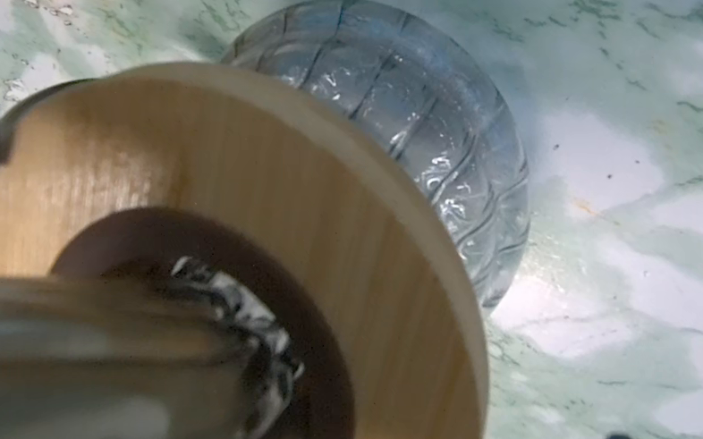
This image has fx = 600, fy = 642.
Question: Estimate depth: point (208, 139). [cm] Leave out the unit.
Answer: 9.0

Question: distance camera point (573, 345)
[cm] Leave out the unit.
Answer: 20.3

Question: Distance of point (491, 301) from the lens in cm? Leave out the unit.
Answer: 20.4

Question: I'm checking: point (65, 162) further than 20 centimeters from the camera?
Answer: No

